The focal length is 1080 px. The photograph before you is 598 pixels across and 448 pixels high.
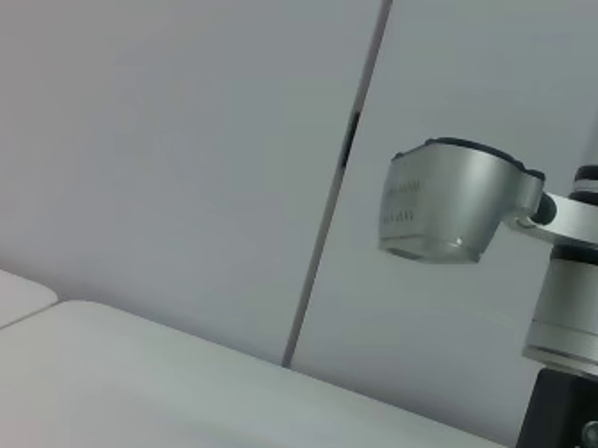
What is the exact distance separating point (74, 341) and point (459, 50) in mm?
339

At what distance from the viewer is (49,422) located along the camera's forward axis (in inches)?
25.26

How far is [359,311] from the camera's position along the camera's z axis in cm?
81.4

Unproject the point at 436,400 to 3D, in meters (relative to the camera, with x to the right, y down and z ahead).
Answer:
(0.103, 0.133, 0.809)

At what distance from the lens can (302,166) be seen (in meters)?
0.81

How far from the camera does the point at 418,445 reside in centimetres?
74.9

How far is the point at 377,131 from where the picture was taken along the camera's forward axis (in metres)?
0.79

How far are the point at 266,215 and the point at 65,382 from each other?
205 mm

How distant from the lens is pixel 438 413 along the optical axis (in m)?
0.81

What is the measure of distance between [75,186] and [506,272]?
13.30 inches

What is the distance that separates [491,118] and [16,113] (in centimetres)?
36.5

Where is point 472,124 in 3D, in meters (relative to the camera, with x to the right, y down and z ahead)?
(0.122, -0.070, 0.768)

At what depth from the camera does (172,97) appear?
0.82m

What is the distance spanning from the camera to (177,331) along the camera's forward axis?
2.771ft

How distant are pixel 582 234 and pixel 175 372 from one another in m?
0.41

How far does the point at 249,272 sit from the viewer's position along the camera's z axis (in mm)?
831

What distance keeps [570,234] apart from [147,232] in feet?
1.58

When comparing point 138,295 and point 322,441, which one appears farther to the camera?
point 138,295

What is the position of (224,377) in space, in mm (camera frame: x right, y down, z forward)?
(-54, 110, 776)
